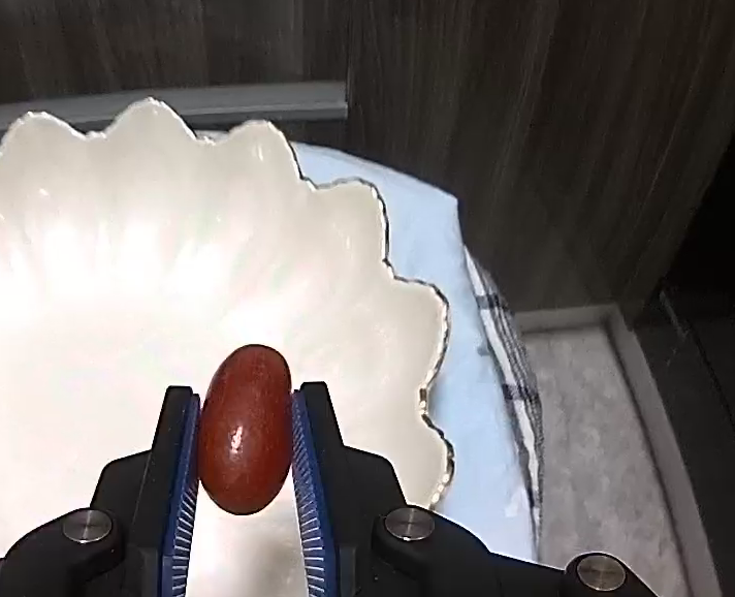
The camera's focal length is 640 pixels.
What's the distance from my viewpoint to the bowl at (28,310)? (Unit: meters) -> ~0.279 m.
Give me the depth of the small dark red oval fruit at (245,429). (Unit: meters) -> ~0.106 m.
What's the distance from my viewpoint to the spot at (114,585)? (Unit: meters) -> ~0.064 m.
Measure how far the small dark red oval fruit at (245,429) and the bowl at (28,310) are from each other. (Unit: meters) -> ~0.225 m.
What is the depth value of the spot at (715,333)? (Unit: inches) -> ~25.1 in.
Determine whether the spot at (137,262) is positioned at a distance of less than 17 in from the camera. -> Yep.
